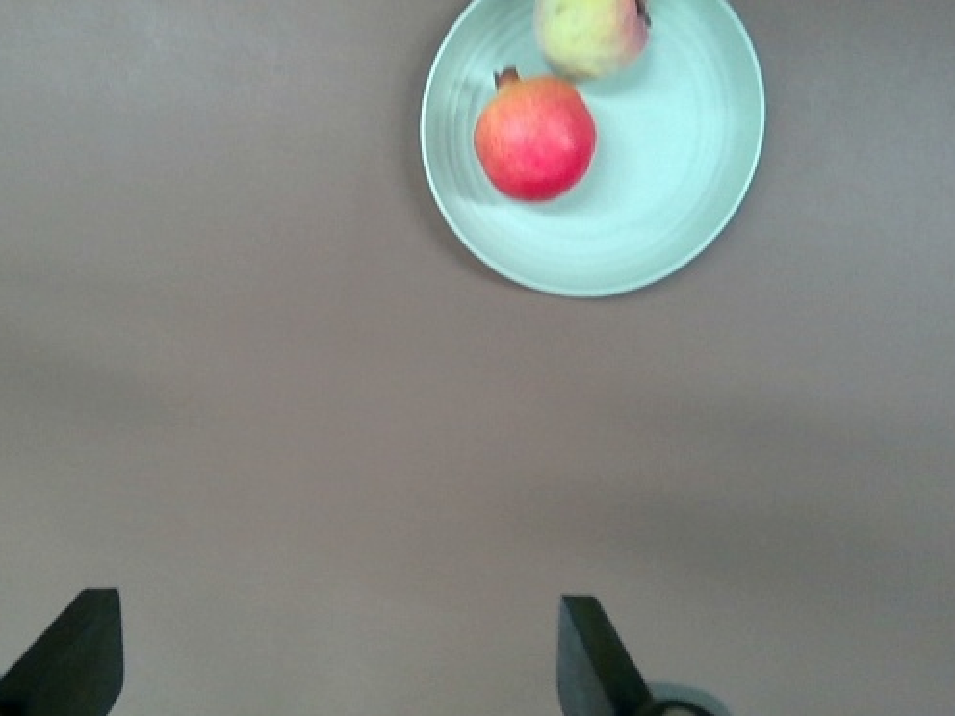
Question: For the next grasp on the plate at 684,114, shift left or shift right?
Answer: I'd say right.

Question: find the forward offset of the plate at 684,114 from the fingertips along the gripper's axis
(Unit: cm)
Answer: Roughly 35.7 cm ahead of the tips.

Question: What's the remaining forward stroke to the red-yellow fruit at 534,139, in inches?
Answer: The red-yellow fruit at 534,139 is 12.7 in ahead.

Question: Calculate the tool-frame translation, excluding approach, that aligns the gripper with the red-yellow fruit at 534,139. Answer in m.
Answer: You'd move 0.101 m right and 0.150 m up.

